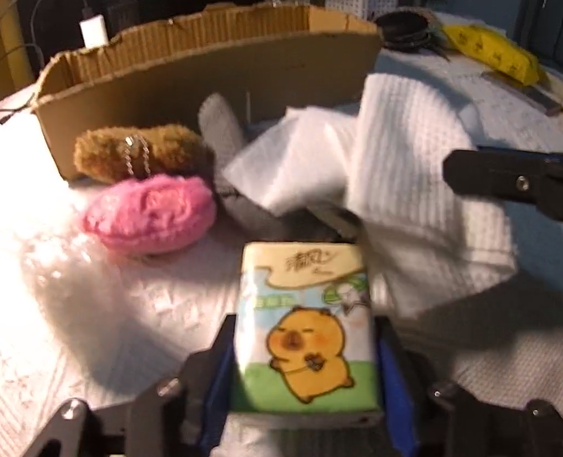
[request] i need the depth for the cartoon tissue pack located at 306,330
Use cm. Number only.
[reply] 10.0
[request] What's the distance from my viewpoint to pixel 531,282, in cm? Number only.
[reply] 14.3
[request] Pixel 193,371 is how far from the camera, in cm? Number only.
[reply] 8.5
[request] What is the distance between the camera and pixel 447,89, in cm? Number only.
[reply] 30.3
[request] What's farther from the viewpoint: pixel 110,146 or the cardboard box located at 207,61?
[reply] cardboard box located at 207,61
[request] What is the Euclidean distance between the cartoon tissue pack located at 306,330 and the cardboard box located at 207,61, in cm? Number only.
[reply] 16.9
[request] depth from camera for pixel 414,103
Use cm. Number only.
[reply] 15.7
